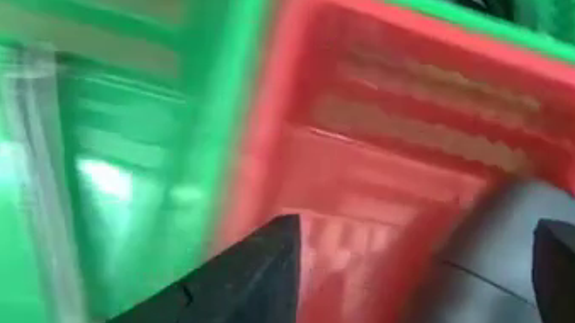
Tell which is farther away: the spot at pixel (48,284) or the spot at pixel (235,107). The spot at pixel (48,284)
Give me the depth of the red bin at (502,124). 15.4 centimeters
What's the depth to the spot at pixel (381,318)? 16.7 centimeters
the depth at the grey tube at (475,301)? 13.8 centimeters
Is the spot at pixel (387,237) or is the spot at pixel (223,220) the farther one from the camera? The spot at pixel (387,237)
Give the range difference of the spot at pixel (468,283) relative to the spot at pixel (215,172). 2.8 centimeters
